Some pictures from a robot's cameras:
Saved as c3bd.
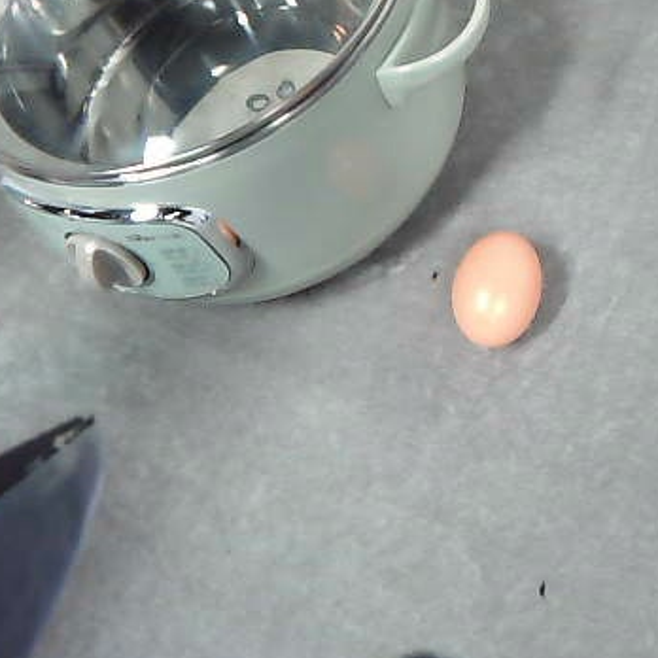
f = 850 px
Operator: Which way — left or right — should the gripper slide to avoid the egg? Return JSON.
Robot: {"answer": "left"}
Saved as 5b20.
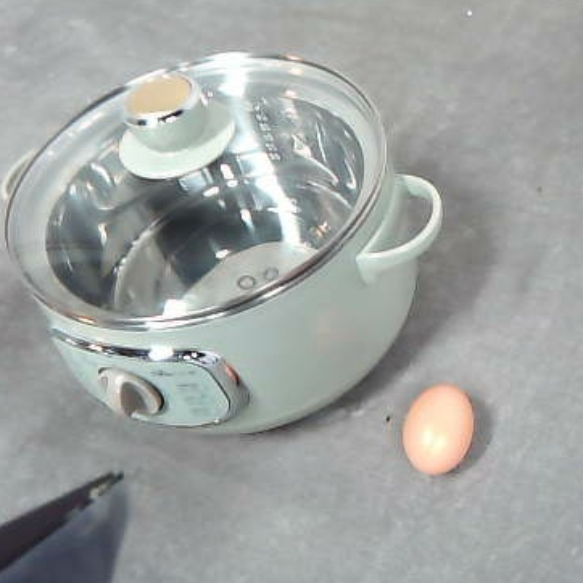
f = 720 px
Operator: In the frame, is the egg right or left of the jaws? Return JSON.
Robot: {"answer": "right"}
